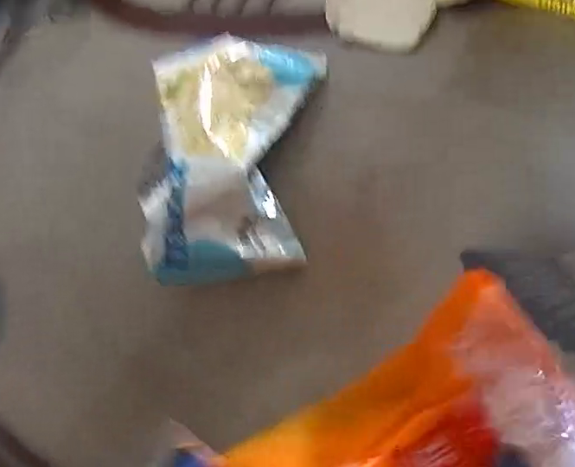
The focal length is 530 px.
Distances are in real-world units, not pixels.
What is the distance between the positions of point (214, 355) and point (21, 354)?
99 millimetres

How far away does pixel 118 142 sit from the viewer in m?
0.207

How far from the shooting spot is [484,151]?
14.5 centimetres

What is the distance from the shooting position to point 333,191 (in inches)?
6.34

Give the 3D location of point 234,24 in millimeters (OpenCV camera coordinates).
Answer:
(-22, -83, 199)

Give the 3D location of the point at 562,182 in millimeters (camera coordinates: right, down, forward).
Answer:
(75, -16, 133)

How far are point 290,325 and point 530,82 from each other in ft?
0.338

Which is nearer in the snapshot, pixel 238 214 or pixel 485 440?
pixel 485 440

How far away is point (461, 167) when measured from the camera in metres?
0.146

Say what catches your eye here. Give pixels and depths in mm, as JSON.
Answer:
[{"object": "table", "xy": [440, 192], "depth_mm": 147}]

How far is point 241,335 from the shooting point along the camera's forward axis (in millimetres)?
161

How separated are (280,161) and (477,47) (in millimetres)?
73

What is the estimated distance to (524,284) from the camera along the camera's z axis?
0.131 metres

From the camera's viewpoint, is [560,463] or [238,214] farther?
[238,214]

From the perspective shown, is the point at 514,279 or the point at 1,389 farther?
the point at 1,389

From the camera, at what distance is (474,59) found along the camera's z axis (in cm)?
15.4

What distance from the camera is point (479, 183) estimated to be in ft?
0.469

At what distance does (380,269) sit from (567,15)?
0.341 feet
